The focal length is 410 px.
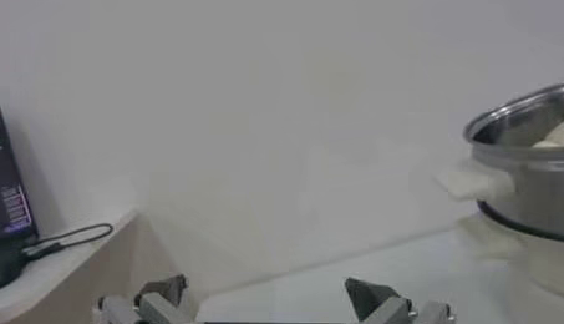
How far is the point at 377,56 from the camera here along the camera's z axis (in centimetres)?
68.6

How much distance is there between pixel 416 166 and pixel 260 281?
0.342 m

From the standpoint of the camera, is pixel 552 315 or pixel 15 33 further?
pixel 15 33

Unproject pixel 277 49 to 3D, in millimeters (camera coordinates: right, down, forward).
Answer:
(-10, -186, 691)

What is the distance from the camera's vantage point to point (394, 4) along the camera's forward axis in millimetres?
671

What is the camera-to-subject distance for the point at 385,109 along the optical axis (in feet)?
2.294

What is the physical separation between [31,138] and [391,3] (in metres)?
0.676

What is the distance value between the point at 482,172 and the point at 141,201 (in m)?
0.581

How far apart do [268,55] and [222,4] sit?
0.368 ft

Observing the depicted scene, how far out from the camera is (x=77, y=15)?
2.282ft

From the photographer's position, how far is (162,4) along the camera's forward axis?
0.687 metres

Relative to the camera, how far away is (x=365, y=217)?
73.0cm

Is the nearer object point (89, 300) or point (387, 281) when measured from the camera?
point (387, 281)

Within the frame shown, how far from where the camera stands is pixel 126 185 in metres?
0.741

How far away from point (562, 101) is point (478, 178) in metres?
0.200

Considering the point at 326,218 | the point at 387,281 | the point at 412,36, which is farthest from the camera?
the point at 326,218

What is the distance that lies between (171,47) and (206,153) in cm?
19.0

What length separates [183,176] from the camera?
2.408 ft

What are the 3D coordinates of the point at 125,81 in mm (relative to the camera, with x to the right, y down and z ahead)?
(-278, -142, 711)

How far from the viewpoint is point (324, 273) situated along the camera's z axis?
2.307 ft

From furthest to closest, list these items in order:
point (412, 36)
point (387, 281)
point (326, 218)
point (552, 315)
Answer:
point (326, 218) > point (412, 36) > point (387, 281) > point (552, 315)

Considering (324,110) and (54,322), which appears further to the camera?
(54,322)

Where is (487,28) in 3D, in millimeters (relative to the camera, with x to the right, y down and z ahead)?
(317, -207, 669)
